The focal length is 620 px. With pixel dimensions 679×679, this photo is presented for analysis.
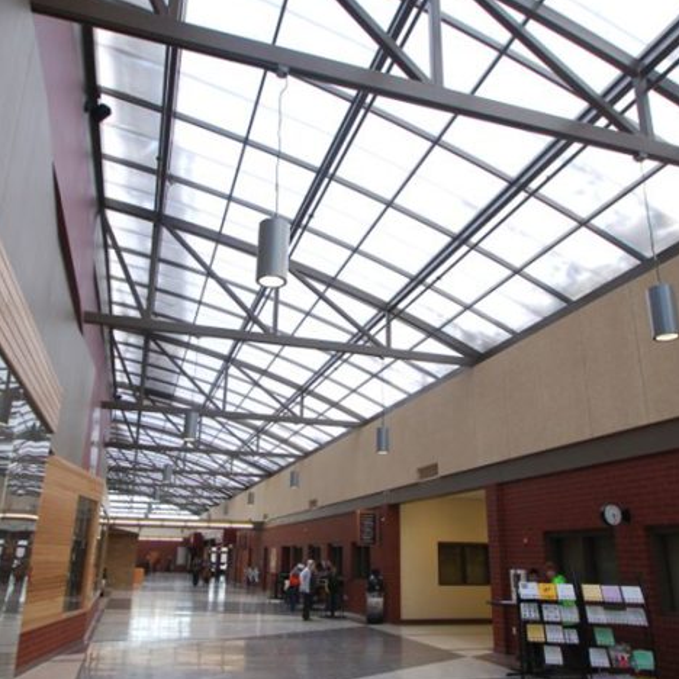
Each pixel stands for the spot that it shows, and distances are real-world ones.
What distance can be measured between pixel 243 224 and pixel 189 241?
57.9 inches

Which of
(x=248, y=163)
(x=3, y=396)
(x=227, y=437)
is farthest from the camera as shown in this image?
(x=227, y=437)

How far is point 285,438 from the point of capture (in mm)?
22331

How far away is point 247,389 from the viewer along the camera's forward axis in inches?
755

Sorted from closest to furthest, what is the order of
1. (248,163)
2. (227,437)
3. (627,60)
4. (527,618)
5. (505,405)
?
(627,60) < (527,618) < (248,163) < (505,405) < (227,437)

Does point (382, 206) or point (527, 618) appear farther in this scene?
point (382, 206)

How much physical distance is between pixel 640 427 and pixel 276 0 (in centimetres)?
652

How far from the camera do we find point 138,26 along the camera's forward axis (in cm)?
454

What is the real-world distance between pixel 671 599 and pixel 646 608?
2.50 feet

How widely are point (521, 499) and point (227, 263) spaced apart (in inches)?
266

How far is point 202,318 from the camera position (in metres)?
14.8

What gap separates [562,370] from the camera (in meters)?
9.43

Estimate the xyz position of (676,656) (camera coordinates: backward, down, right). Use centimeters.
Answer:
(-703, 368, 391)

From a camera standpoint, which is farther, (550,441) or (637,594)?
(550,441)

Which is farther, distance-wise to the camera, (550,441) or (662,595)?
(550,441)

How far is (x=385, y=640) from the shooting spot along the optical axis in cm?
1182

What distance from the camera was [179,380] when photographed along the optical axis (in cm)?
2024

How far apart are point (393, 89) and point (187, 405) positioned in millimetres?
19848

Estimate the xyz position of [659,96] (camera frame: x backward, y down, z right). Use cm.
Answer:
(-623, -238, 314)

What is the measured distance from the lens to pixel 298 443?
22.2 metres

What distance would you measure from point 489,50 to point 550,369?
5056mm

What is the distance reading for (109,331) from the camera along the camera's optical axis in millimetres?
15662

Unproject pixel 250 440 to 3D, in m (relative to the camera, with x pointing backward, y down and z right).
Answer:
(-24.33, 3.98, -3.50)
